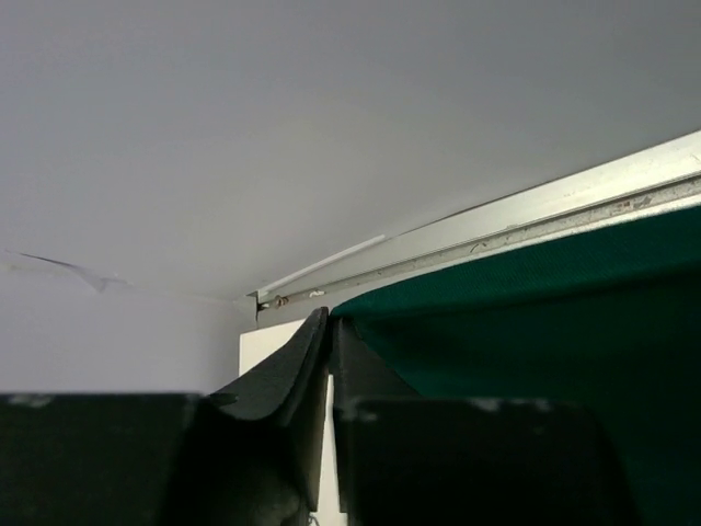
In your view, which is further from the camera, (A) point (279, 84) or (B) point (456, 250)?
(B) point (456, 250)

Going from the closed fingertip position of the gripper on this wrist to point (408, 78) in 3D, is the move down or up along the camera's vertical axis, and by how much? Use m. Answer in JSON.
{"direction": "up", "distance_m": 0.088}

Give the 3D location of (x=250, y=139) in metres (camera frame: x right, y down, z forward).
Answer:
(-0.044, -0.057, 0.192)

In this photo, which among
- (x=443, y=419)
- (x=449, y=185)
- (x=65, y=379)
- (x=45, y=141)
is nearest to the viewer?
(x=443, y=419)

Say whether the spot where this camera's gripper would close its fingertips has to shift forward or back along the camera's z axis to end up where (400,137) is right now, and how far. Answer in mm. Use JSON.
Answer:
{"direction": "forward", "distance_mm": 47}

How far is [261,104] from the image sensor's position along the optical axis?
170 millimetres

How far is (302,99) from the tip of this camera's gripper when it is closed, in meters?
0.09

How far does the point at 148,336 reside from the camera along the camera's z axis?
0.41 m

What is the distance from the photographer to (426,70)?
157 mm

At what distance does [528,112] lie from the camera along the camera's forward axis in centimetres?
18.1

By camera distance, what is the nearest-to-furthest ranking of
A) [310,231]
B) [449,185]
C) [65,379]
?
[449,185] < [310,231] < [65,379]

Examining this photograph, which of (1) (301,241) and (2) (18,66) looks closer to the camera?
(2) (18,66)

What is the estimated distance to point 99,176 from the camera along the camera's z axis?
0.708 feet

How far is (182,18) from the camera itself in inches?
5.17

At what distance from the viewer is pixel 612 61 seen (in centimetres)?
15.6

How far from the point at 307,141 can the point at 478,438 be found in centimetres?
18.2

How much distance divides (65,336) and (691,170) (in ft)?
1.44

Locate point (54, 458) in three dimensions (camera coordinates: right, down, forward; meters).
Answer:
(-0.021, 0.014, 0.030)

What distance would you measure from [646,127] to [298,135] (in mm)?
159

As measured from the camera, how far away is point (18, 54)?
0.14m

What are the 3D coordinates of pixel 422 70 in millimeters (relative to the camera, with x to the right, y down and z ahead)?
(27, -72, 157)

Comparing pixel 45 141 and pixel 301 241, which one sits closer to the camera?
pixel 45 141

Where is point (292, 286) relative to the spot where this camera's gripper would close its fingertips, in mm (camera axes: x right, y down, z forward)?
(-47, 0, 254)

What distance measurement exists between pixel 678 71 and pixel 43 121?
9.84 inches

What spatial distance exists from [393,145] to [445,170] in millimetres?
40

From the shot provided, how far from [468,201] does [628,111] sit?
0.324 feet

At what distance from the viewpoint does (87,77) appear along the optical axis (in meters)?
0.15
